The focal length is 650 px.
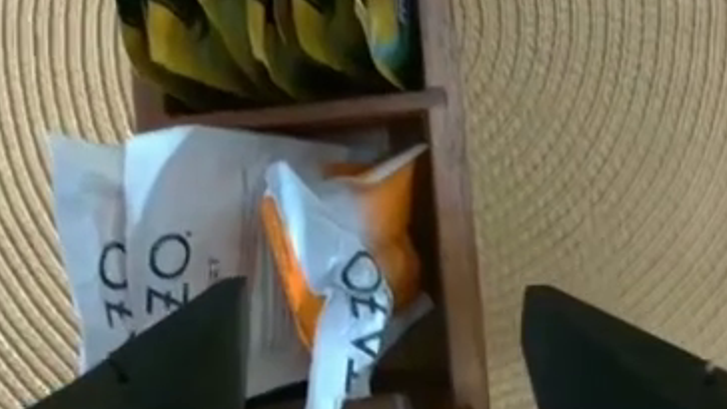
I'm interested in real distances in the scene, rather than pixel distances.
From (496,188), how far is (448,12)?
69 millimetres

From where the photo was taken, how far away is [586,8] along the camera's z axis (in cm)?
20.2

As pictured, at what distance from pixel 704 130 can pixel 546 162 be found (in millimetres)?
50

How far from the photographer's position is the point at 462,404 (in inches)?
6.17

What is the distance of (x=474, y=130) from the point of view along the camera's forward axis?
0.204 metres

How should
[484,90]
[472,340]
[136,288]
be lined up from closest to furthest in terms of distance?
[136,288]
[472,340]
[484,90]

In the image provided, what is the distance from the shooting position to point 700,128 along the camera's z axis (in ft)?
0.669

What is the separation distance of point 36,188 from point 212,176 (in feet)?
0.323

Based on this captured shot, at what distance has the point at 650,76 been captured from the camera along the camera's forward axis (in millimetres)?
203

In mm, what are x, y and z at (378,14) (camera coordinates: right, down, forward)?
(3, -41, 141)

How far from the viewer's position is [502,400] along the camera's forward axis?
207 millimetres

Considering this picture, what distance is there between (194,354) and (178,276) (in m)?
0.063

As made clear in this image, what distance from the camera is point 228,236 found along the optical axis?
141mm

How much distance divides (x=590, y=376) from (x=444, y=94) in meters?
0.085

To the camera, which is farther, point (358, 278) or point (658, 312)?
point (658, 312)

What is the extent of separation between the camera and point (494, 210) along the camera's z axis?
20.5cm

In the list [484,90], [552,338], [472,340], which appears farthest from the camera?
[484,90]

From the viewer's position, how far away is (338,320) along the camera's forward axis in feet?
0.452

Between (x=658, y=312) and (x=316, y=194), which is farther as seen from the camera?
(x=658, y=312)

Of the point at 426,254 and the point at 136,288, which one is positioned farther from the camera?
the point at 426,254

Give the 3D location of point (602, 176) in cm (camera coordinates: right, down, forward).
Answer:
(7.4, -0.9, 20.5)

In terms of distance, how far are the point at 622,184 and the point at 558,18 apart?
5.5 centimetres

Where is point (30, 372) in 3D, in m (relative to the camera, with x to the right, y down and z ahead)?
(-0.109, 0.055, 0.207)
